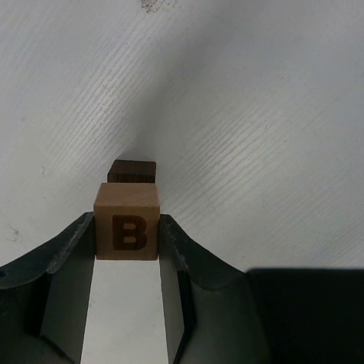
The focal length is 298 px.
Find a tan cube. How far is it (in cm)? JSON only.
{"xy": [127, 226], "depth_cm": 13.6}
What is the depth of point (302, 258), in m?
0.227
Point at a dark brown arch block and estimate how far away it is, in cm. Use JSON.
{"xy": [132, 170], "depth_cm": 18.7}
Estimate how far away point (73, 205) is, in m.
0.225
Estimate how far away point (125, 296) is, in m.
0.253
